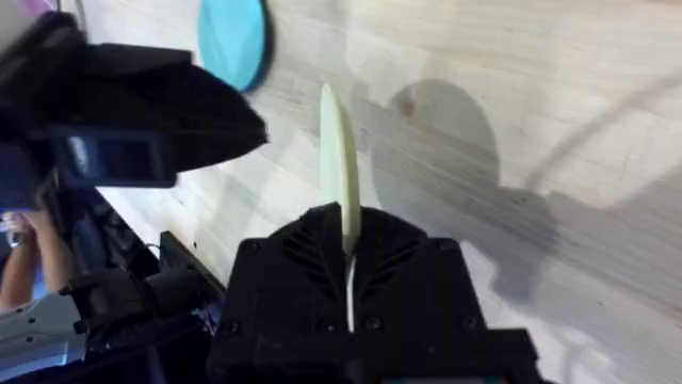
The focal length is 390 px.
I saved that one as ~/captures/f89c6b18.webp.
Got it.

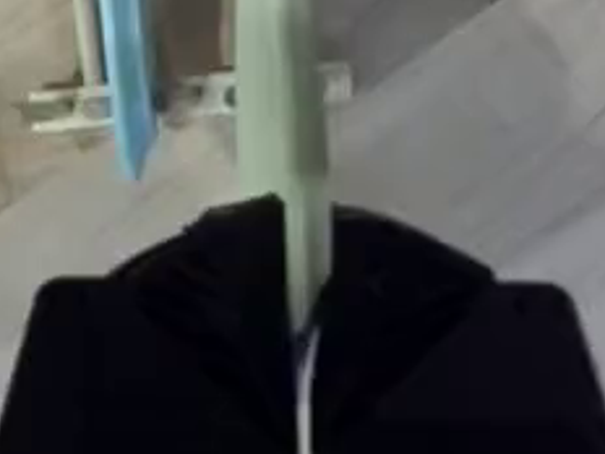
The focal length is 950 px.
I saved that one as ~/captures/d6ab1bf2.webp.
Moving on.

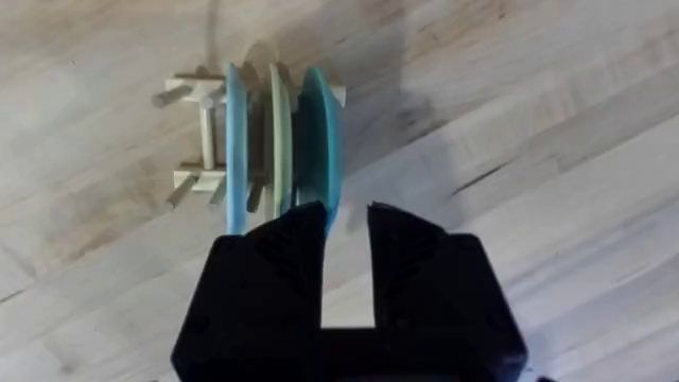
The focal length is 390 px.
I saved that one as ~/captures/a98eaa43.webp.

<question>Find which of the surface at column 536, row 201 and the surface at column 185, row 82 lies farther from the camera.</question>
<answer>The surface at column 536, row 201</answer>
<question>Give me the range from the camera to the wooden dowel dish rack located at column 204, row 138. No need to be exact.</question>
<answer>29 centimetres</answer>
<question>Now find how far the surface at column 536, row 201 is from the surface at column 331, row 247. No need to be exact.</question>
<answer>19 centimetres</answer>
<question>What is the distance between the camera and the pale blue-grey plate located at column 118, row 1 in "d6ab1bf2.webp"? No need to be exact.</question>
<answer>26 centimetres</answer>
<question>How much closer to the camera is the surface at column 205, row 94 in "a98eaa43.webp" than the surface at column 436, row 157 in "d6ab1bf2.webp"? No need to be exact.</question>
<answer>11 centimetres</answer>
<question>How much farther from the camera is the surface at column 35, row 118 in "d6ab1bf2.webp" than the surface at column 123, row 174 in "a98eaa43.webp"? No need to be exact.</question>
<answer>7 centimetres</answer>
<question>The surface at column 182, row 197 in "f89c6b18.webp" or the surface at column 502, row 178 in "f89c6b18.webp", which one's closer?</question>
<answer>The surface at column 502, row 178 in "f89c6b18.webp"</answer>
